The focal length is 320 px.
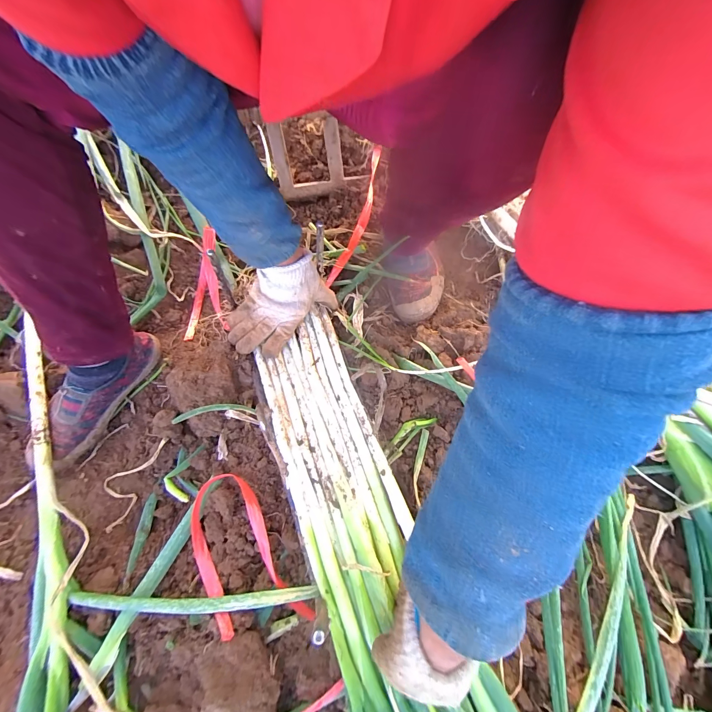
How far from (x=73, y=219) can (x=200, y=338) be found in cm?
26.8

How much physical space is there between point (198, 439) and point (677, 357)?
1.713 feet

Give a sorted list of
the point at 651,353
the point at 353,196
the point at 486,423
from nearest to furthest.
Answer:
the point at 651,353
the point at 486,423
the point at 353,196

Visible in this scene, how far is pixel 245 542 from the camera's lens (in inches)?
15.97

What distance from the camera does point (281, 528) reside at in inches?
16.54

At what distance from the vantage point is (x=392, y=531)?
1.291ft

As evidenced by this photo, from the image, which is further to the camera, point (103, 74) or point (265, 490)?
point (265, 490)

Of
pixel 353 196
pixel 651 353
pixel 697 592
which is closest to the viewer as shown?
pixel 651 353

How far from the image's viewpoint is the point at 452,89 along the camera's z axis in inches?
7.17

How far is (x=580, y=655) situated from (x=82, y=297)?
68.1 cm

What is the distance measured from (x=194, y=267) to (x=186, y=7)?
50.1cm

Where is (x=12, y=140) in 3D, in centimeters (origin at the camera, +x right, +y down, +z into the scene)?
(-26.6, -16.6, 24.7)

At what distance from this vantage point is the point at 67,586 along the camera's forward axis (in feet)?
1.257

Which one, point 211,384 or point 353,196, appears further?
point 353,196

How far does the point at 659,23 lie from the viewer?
8.7cm

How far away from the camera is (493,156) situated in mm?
201

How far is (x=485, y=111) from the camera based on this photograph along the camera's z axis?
0.181 meters

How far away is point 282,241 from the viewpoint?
400 mm

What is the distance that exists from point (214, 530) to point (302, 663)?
0.590ft

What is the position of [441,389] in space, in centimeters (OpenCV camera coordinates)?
(12.4, 4.9, 46.1)

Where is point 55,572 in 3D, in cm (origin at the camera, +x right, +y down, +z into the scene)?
(-36.4, 26.2, 38.6)

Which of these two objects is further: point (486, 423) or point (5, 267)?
point (5, 267)

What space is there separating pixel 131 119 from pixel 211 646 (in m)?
0.516
